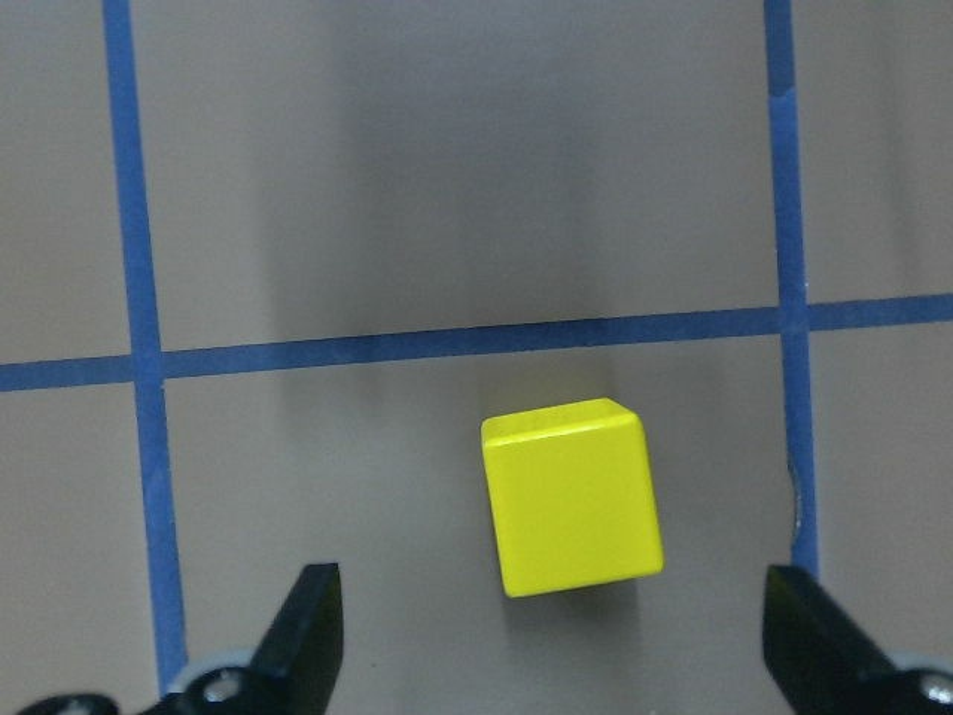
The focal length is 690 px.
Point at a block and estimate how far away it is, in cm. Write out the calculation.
Position in the image: (568, 465)
Endpoints: (492, 508), (651, 483)
Size in pixels = sqrt((651 - 492)^2 + (508 - 483)^2) = 161 px
Physical size ≈ 4.9 cm
Distance from the camera = focal length * physical size / size in pixels = 690 * 4.9 / 161 = 21.0 cm
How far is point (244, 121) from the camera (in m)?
0.25
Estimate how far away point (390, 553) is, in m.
0.26
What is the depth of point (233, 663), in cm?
25.9
